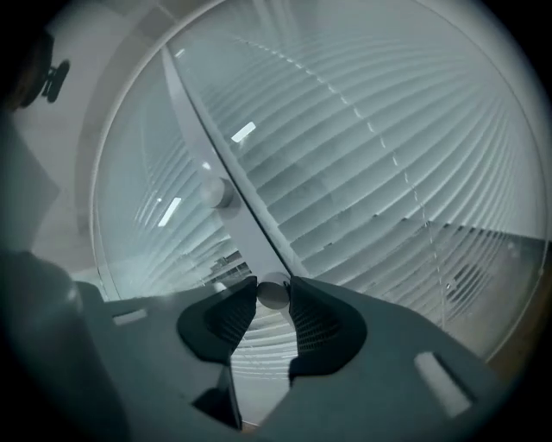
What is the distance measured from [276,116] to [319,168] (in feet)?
0.234

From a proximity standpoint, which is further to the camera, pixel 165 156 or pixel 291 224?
pixel 165 156

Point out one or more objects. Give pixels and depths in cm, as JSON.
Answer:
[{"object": "small round knob", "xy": [274, 295], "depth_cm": 10.6}]

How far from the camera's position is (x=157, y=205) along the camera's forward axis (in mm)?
187

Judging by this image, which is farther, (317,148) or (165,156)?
(165,156)

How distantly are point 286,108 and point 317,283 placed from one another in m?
0.164

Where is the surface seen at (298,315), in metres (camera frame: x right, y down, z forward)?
(0.018, 0.078, 0.089)

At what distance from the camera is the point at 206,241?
0.160 meters

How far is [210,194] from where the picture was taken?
0.112m

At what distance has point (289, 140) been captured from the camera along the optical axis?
0.372 ft

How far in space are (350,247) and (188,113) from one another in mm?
257

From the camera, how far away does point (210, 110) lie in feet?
0.429

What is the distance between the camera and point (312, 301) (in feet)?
0.245

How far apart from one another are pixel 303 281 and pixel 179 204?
0.192 m

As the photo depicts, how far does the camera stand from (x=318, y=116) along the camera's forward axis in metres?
0.105

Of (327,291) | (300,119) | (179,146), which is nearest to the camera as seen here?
(327,291)

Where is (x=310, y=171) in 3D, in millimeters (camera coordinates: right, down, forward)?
(32, -43, 114)

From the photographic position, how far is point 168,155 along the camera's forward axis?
0.544 ft
